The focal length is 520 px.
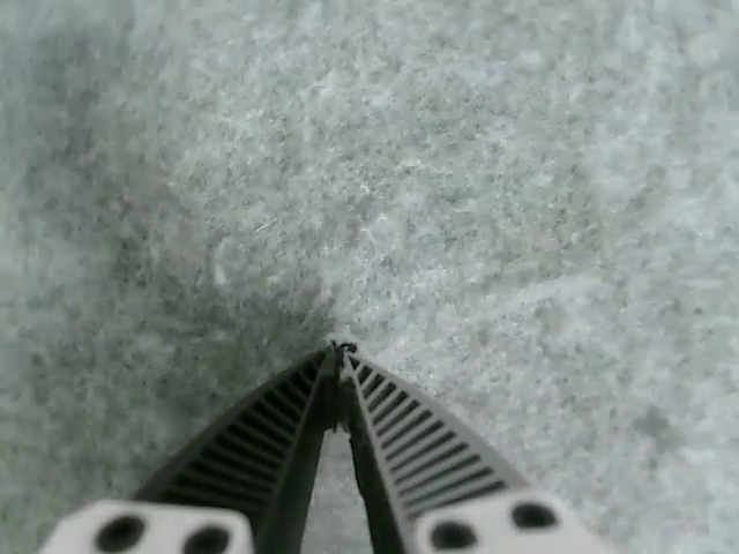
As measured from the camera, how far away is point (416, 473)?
84 mm

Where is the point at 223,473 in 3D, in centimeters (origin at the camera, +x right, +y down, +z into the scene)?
(-2.4, 3.3, 8.7)

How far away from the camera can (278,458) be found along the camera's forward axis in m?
0.092

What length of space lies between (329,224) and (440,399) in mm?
55

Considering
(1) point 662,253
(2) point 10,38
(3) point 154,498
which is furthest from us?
(2) point 10,38

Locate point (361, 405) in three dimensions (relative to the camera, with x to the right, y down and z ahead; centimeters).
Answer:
(-0.1, 2.6, 10.3)

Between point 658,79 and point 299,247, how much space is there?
0.106 m

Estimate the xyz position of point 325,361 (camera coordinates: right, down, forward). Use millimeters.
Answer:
(-10, 20, 123)

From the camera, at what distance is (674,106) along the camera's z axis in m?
0.139

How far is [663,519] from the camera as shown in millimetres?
128

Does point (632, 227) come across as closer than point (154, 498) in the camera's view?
No

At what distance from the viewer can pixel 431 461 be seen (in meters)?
0.086

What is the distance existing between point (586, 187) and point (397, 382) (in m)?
0.075

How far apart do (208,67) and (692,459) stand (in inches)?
6.51

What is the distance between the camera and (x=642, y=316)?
13.4 cm

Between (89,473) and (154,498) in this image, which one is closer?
(154,498)

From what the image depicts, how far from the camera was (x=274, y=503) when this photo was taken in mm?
81

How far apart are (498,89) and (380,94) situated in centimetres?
3.2

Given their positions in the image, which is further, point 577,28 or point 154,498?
point 577,28

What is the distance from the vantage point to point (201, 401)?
0.459 ft

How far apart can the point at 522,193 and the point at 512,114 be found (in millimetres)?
22

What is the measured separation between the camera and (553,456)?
0.132 meters

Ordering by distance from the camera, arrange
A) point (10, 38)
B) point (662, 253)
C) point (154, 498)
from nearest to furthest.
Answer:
point (154, 498) → point (662, 253) → point (10, 38)
